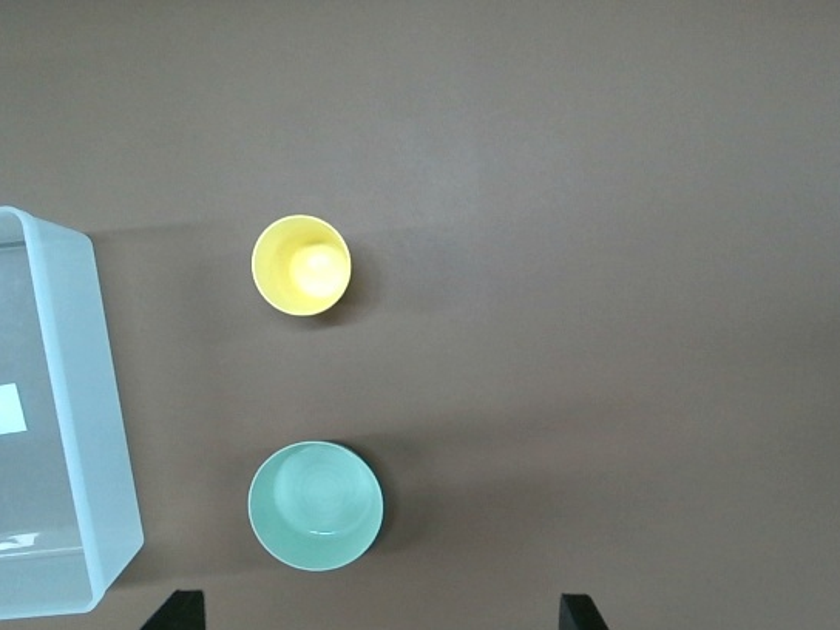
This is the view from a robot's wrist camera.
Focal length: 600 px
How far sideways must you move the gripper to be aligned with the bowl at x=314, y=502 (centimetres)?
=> Left by 9.6 centimetres.
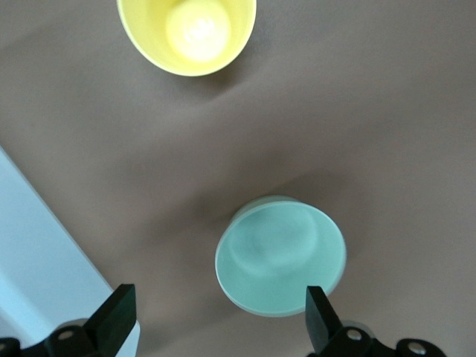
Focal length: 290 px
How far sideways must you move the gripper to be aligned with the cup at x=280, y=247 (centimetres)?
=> Right by 5.3 centimetres.
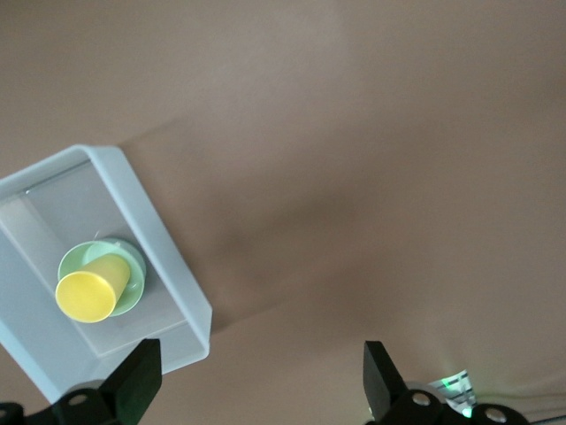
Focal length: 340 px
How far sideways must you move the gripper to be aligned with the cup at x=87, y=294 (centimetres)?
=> Left by 25.8 centimetres.
